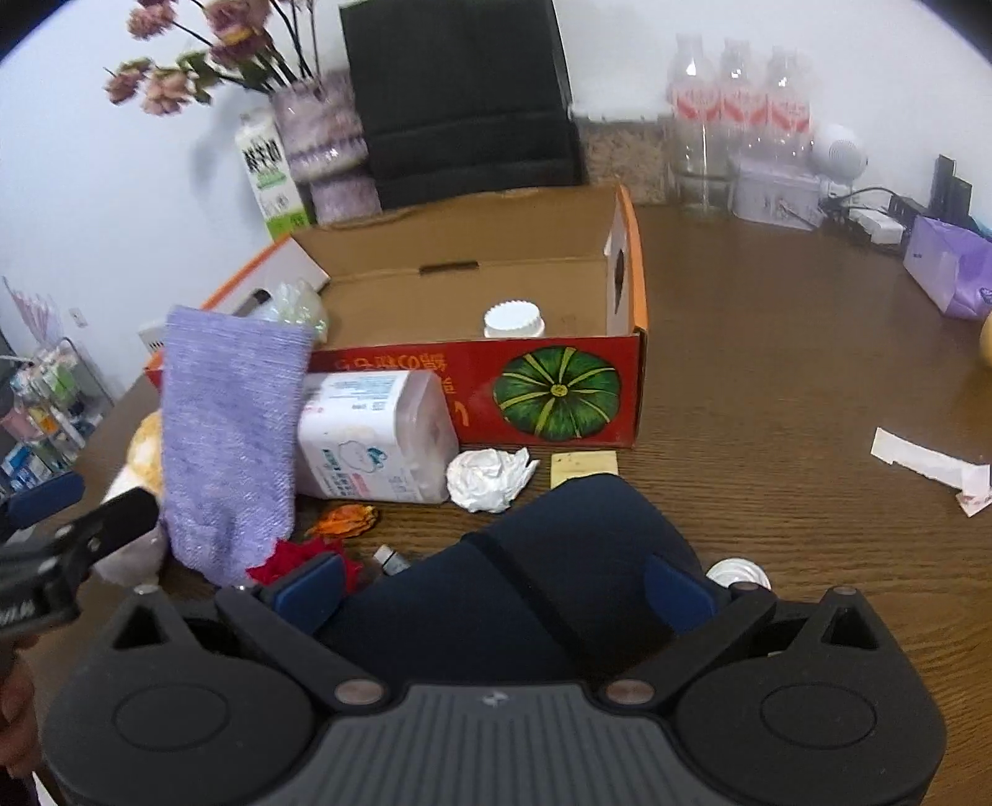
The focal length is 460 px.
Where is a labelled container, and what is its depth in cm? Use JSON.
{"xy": [373, 434], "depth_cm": 19.0}
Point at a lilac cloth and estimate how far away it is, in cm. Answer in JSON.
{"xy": [232, 379], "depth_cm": 19.0}
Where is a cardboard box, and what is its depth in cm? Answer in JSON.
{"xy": [411, 289], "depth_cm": 40.1}
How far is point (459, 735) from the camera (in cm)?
4.8
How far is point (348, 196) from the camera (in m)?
0.554
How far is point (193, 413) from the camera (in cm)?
19.9
